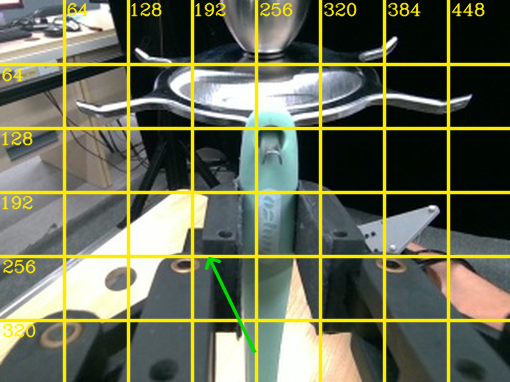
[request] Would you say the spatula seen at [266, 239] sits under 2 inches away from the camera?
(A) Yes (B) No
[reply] (B)
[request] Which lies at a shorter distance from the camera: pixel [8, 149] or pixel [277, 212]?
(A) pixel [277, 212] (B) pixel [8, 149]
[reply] (A)
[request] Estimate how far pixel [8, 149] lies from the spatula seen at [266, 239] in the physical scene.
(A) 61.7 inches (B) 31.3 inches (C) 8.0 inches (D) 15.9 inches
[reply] (A)
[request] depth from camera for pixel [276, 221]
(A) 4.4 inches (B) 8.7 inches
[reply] (A)
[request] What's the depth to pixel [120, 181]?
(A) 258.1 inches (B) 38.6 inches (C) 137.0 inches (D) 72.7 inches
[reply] (D)
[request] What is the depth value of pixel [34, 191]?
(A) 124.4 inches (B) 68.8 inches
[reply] (B)
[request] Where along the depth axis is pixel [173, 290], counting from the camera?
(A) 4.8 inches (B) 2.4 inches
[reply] (B)
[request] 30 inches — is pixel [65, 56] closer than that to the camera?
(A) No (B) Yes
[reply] (A)
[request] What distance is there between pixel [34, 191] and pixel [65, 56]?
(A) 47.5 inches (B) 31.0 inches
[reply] (B)
